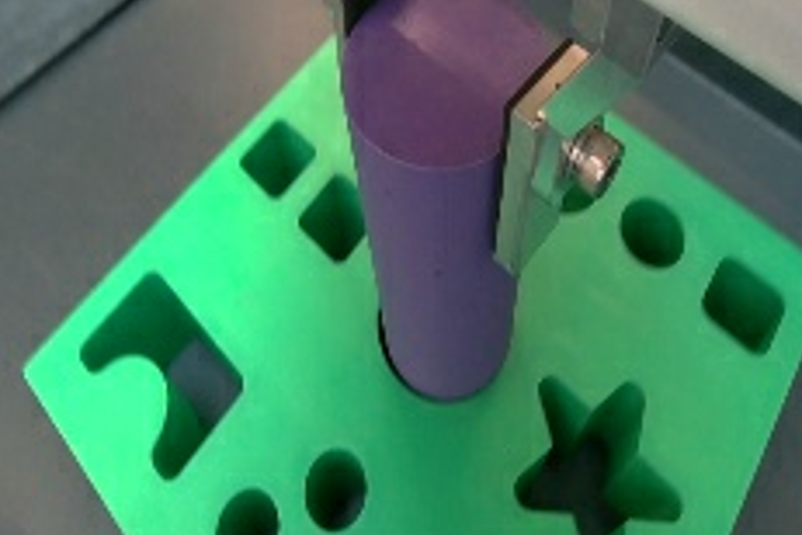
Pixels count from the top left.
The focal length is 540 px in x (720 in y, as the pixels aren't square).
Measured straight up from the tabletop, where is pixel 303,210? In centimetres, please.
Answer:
5.0
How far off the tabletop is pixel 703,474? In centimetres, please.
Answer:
5.0
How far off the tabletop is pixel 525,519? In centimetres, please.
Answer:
5.0
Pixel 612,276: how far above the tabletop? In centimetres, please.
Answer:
5.0
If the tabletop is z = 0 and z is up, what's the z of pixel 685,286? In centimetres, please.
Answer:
5.0
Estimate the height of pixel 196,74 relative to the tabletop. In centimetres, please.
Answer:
0.0
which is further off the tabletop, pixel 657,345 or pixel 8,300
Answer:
pixel 657,345
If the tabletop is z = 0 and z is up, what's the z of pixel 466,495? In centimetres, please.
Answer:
5.0
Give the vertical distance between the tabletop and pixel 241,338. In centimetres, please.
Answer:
5.0
